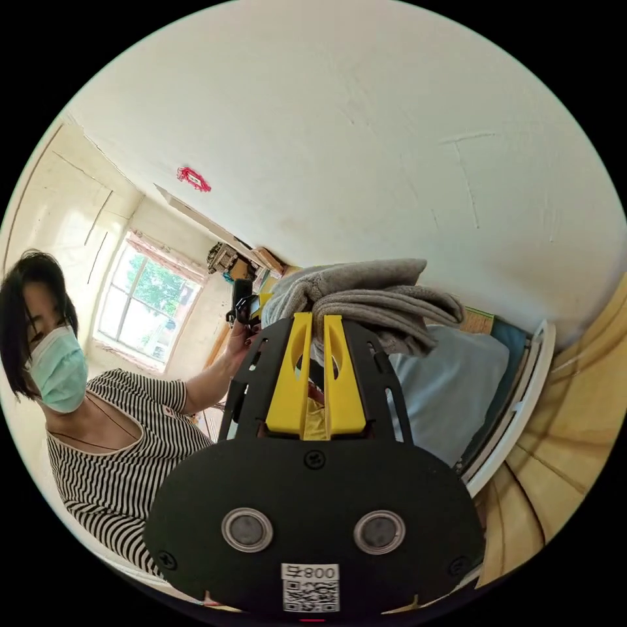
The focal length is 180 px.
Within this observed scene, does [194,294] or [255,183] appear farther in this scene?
[194,294]

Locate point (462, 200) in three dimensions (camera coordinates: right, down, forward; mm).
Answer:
(284, -235, 251)

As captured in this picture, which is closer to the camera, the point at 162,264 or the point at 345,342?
the point at 345,342

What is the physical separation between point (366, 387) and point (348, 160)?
1.515 feet

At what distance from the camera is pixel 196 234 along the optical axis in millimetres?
2767

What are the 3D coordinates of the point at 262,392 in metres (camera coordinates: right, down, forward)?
(-0.022, 0.029, 0.069)

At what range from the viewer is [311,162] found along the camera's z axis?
37.3 centimetres

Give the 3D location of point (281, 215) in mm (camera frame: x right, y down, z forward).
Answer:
(-164, -480, 762)

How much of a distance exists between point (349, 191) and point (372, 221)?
0.386ft

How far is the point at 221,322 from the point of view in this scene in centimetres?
349.1

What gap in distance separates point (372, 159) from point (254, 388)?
44.3 centimetres

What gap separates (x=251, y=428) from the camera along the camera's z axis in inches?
2.22

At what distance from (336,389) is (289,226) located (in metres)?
0.922

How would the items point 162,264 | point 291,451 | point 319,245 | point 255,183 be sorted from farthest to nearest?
point 162,264, point 319,245, point 255,183, point 291,451

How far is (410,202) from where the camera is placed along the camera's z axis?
1.126ft

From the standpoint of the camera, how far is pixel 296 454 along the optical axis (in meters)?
0.046

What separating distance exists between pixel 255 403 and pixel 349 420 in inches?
1.42

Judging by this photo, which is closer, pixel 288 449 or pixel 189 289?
pixel 288 449

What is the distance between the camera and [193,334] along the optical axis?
128.38 inches

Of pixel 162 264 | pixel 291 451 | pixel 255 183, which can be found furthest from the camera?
pixel 162 264

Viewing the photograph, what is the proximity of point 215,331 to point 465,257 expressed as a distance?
157.52 inches

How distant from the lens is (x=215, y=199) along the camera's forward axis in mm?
913

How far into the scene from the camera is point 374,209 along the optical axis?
0.440 metres
